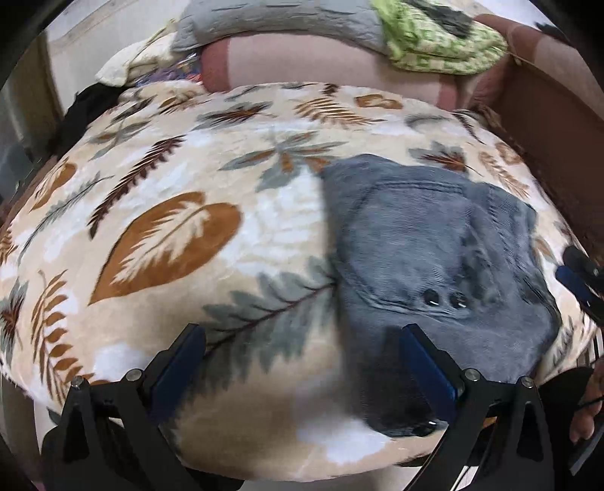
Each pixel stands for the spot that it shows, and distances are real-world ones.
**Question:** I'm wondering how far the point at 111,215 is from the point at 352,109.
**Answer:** ~44.7 centimetres

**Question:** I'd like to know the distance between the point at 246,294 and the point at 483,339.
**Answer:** ~16.1 centimetres

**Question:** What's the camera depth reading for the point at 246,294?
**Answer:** ~16.3 centimetres

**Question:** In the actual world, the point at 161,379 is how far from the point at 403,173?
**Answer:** ~22.2 centimetres

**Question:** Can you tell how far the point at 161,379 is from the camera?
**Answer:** ~6.3 centimetres

